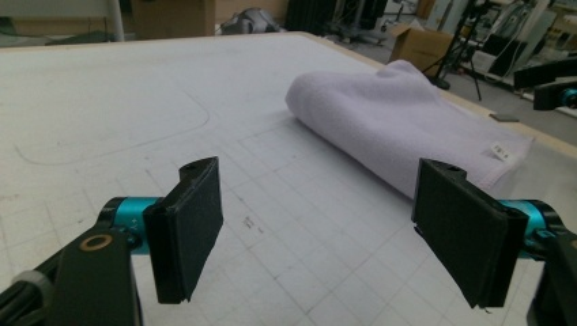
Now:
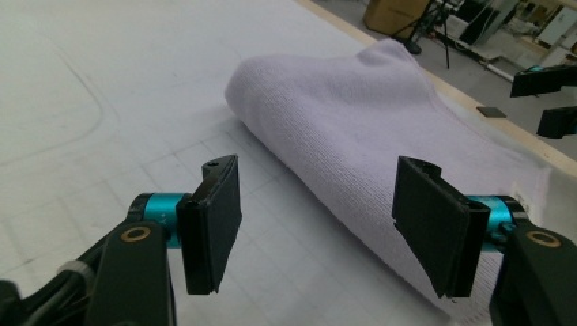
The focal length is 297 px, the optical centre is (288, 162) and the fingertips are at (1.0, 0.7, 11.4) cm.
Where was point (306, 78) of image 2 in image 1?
[339, 82]
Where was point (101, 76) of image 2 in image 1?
[204, 96]
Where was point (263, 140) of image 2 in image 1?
[312, 126]
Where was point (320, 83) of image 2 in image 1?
[349, 86]
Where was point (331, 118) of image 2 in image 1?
[358, 107]
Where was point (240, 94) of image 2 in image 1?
[296, 96]
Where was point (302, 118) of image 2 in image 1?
[338, 105]
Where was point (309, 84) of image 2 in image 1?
[342, 87]
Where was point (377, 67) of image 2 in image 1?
[390, 77]
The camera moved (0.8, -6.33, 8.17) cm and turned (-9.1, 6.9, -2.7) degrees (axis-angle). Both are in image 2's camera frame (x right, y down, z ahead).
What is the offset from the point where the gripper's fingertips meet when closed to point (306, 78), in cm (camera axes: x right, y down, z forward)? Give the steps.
In image 1: (339, 82)
Lens distortion: small
Without the rotation = (339, 82) rotated by (9.1, -6.9, 2.7) degrees = (310, 32)
Shift in y = 32 − 78 = -46 px
Pixels from centre = 32 − 162 = -130 px
Depth = (focal length × move down − pixels from centre × move ahead) ÷ shift = (297 × (-6.33) − (-130) × 8.17) ÷ (-46) = (-1880.01 − (-1062.1)) ÷ (-46) = -817.91 ÷ (-46) = 17.8 cm
Right of the camera = (x − centre x) × depth ÷ focal length = (306 − 288) × 17.8 ÷ 297 = 1.1 cm
Down from the camera = (y − centre y) × depth ÷ focal length = (78 − 162) × 17.8 ÷ 297 = -5.0 cm
Offset = (right, down, depth) − fingertips = (1.1, -5.0, 17.8) − (1.0, 0.7, 11.4) = (0.1, -5.7, 6.4) cm
Would closing now pinch that exact spot? no
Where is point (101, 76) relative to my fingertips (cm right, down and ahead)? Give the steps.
In image 1: (204, 96)
Lens distortion: small
Without the rotation = (204, 96) rotated by (9.1, -6.9, 2.7) degrees = (163, 35)
Shift in x = 163 − 101 = 62 px
Pixels from centre = 163 − 288 = -125 px
Depth = (focal length × move right − pixels from centre × move ahead) ÷ shift = (297 × 0.8 − (-125) × 8.17) ÷ 62 = (237.6 − (-1021.25)) ÷ 62 = 1258.85 ÷ 62 = 20.3 cm
Right of the camera ≈ -13.0 cm
Down from the camera ≈ -6.0 cm
Offset = (right, down, depth) − fingertips = (-13.0, -6.0, 20.3) − (1.0, 0.7, 11.4) = (-14.0, -6.7, 8.9) cm
Would closing now pinch that exact spot? no
